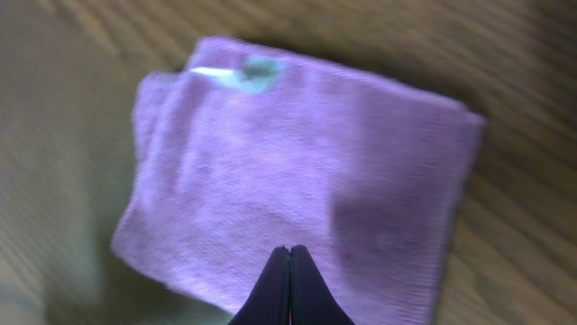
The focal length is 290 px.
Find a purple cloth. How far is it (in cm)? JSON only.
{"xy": [321, 163], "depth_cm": 14.7}
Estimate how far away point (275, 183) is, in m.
0.152
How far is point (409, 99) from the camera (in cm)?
14.1
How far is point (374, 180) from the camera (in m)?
0.143
